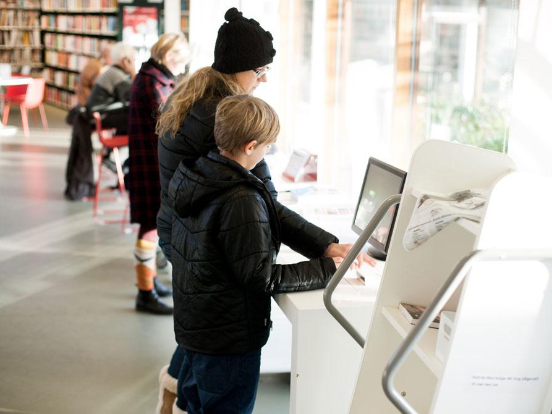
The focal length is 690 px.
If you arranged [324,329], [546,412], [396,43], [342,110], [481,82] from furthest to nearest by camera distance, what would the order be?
[342,110] → [396,43] → [481,82] → [324,329] → [546,412]

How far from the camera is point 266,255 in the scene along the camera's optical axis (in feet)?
6.84

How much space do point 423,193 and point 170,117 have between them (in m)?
1.20

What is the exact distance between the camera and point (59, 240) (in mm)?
5636

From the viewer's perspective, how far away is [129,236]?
5.85 metres

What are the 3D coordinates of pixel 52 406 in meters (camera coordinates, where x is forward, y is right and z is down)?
(3.05, -0.98, 0.88)

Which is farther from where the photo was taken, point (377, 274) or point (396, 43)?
point (396, 43)

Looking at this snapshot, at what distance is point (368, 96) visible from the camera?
13.4 feet

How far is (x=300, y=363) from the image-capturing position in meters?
2.24

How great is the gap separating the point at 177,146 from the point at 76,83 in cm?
1158

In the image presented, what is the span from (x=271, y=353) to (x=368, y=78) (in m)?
1.74

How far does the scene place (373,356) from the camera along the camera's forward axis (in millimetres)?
1820

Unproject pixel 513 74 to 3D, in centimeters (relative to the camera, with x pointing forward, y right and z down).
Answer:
(216, 74, -41)

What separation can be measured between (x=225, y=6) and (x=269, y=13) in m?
0.56

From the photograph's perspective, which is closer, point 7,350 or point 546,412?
point 546,412

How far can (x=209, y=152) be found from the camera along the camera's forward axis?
219 centimetres

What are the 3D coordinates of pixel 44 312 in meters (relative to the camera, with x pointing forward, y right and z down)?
(4.18, -1.39, 0.64)

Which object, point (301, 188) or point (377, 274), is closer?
point (377, 274)

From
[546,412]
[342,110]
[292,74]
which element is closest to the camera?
[546,412]

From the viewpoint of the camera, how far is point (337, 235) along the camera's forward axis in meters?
3.07

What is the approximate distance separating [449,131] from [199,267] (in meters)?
1.50

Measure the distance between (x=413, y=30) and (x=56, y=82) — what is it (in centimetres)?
1223

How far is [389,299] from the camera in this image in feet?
5.87
